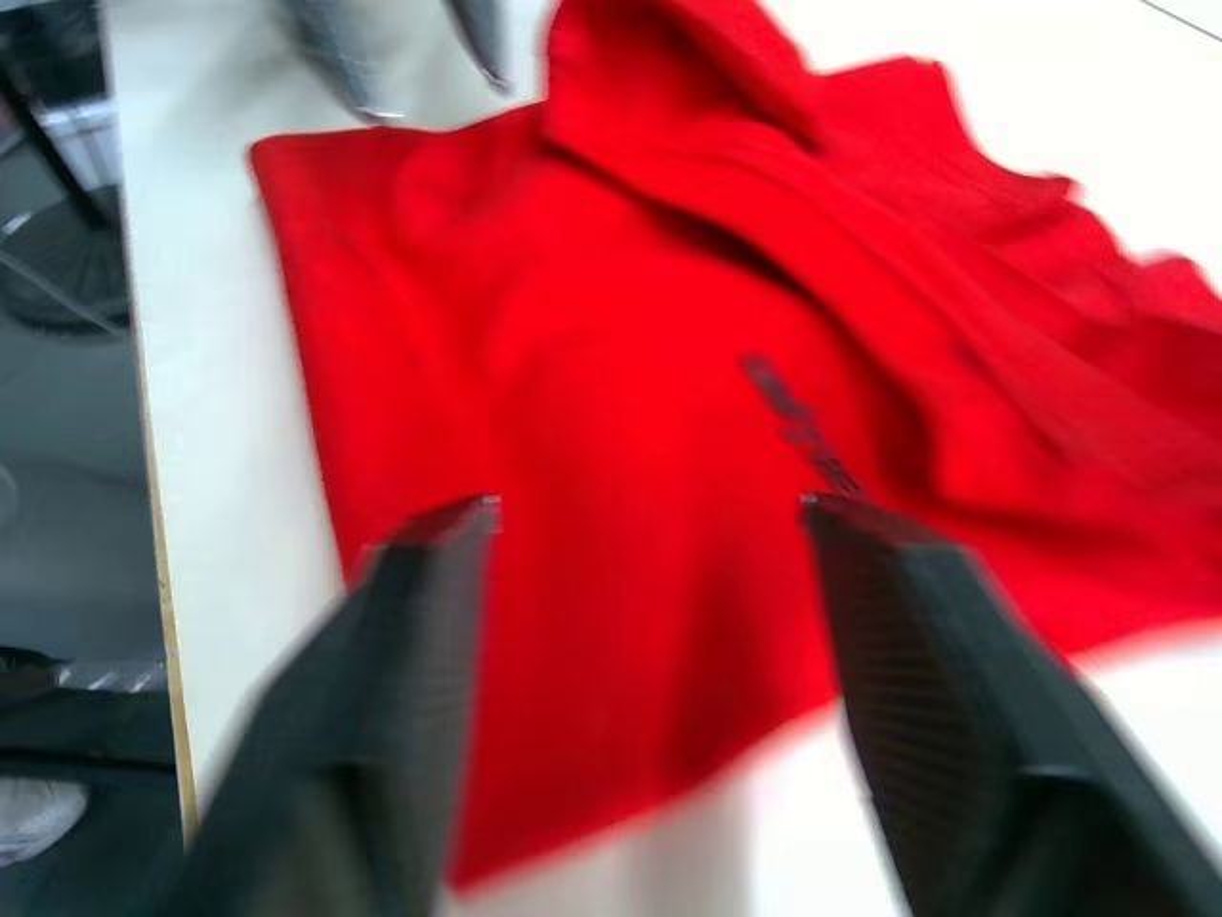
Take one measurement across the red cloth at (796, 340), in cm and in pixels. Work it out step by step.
True size ≈ 18.7 cm
Opposite edges: (332, 509), (1106, 229)
Size in the image = √((1106 − 332)² + (509 − 229)²) = 823 px
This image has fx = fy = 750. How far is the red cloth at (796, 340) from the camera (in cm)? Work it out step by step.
Depth = focal length × true size ÷ size in the image = 750 × 18.7 ÷ 823 = 17.0 cm
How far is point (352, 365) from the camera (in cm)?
15.7
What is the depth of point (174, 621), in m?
0.139
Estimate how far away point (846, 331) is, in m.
0.160
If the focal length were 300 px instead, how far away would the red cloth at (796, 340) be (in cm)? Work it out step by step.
Depth = focal length × true size ÷ size in the image = 300 × 18.7 ÷ 823 = 6.8 cm
